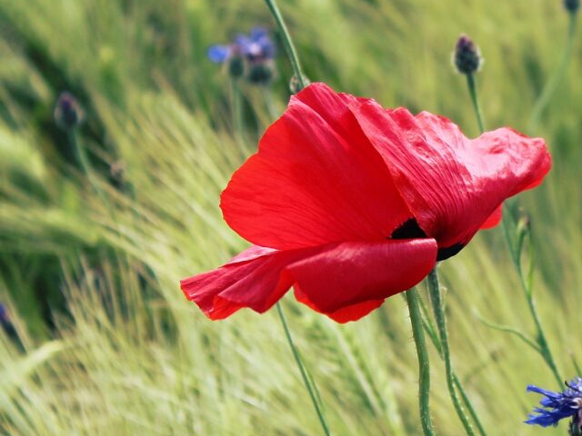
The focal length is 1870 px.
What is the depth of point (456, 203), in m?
0.430
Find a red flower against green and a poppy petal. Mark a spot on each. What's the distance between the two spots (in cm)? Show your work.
Red flower against green: at (357, 203), depth ≈ 42.3 cm
Poppy petal: at (453, 168), depth ≈ 43.4 cm
Gap in the image plane ≈ 2.3 cm
Depth gap = 43.4 - 42.3 = 1.1 cm
Total distance = sqrt(gap in the image plane^2 + depth gap^2) = sqrt(2.3^2 + 1.1^2) = 2.5 cm
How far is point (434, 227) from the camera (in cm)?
43.0
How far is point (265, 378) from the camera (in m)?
0.566
